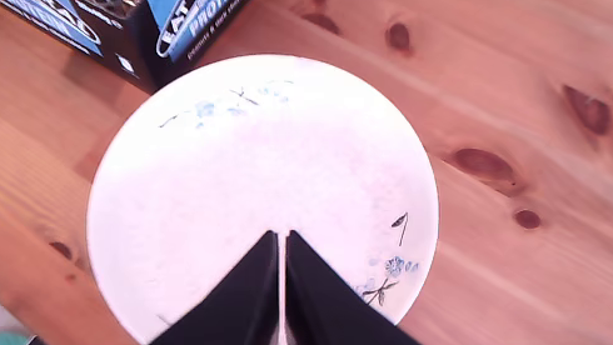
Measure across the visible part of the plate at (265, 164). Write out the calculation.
Real size ≈ 19.4 cm
Edge pixels: (88, 209), (434, 180)
Apparent size = √((434 − 88)² + (209 − 180)²) = 347 px
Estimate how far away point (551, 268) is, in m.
0.320
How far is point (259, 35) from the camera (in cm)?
41.4
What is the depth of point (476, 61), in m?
0.388
